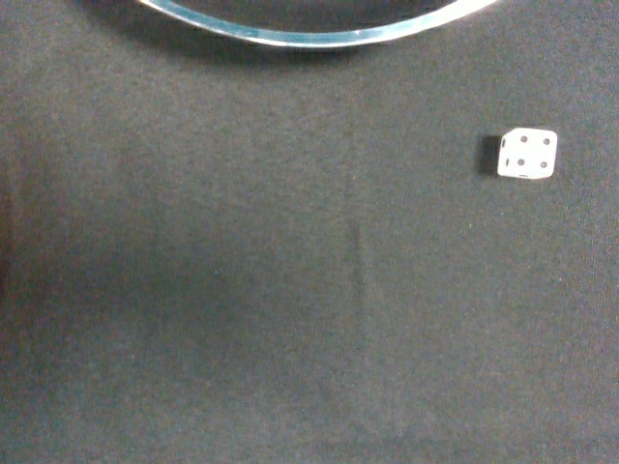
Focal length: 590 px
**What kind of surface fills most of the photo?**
A dark grey, fabric-like surface

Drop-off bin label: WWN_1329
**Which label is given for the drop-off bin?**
The drop-off bin's label is WWN_1329.

**Estimate the camera's range to pixel x=572, y=198. Report lengths in cm.**
roughly 23.2 centimeters

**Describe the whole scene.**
A dark, fabric-like surface fills most of the view and is largely empty. A small white die rests toward the upper right, casting a shadow to its left. At the top, a pale, curved, shiny rim is partly in view.

**Estimate how far from the lens the white die at pixel x=528, y=153 is. Report lengths in cm.**
roughly 22.8 centimeters

**Say how far the white die at pixel x=528, y=153 is from pixel x=172, y=136. Report lengths in cm.**
roughly 13.9 centimeters

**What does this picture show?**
A white die with four dark pips facing up sits on a dark surface, with the curved rim of a clear or shiny object at the top edge.

